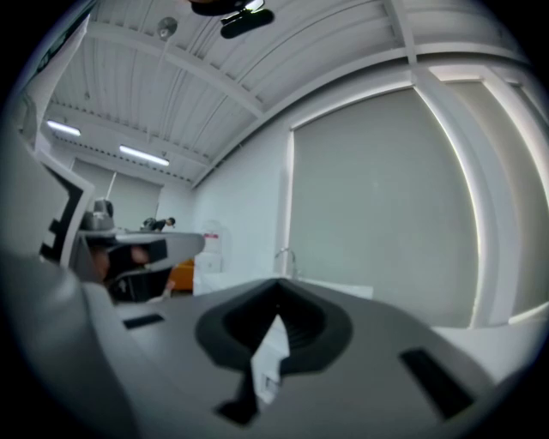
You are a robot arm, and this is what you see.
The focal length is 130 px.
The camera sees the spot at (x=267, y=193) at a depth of 134.7 cm.
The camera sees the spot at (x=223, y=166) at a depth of 252.0 cm.
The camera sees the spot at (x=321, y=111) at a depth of 119.9 cm.
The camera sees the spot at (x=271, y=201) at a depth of 127.7 cm.
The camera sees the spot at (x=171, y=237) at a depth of 9.3 cm.
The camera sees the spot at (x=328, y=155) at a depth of 111.4 cm.
